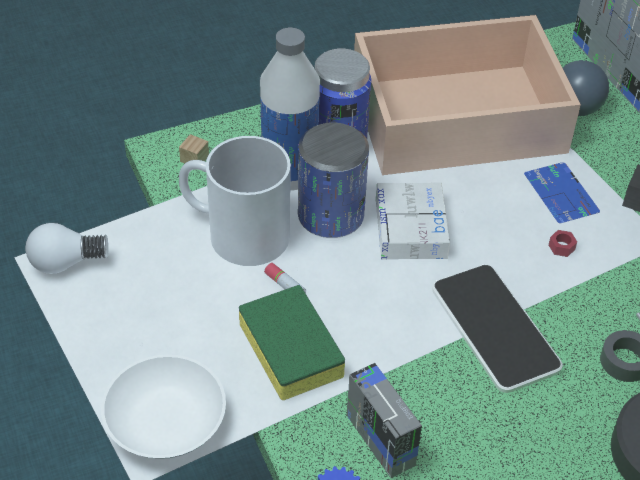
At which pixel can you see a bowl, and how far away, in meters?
(163,406), 1.152 meters

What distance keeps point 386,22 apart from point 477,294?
165.3 cm

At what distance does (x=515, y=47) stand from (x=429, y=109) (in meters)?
0.14

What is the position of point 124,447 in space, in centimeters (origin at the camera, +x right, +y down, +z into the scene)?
(-17.8, 18.9, 109.1)

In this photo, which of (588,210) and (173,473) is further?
(173,473)

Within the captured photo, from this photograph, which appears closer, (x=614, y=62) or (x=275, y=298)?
(x=275, y=298)

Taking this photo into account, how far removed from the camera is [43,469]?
1.98 metres

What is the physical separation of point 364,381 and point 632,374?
0.28 m

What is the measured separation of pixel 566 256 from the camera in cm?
129.8

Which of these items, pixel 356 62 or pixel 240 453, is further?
pixel 240 453

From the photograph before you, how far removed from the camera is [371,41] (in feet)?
4.70

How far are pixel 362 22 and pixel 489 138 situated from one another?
149.1 centimetres

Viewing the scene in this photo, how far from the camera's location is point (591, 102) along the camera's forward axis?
1412 mm

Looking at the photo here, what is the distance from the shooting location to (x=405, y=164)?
4.498ft

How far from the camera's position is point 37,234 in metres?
1.24

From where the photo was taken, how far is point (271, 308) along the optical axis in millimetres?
1203

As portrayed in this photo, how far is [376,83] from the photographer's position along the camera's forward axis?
4.491 feet

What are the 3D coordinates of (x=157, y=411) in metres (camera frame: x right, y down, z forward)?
(-0.156, 0.165, 1.148)

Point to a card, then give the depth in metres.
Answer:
(561, 192), 1.364 metres
